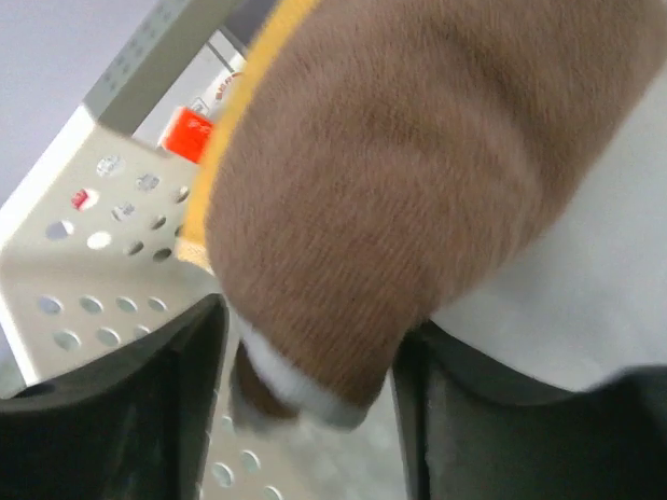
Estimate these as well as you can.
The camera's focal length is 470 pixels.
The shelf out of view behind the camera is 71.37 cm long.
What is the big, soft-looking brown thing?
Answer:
A piece of cloth, likely a towel
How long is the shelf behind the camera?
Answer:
71.37 cm
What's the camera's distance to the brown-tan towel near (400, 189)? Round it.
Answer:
I'd say 11 cm.
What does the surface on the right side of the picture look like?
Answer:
It is a plain, pale grey surface that looks blurry.
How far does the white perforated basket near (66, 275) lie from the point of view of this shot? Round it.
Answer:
Approximately 16 cm.
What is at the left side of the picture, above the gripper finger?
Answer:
It is a white plastic basket with round holes in it.
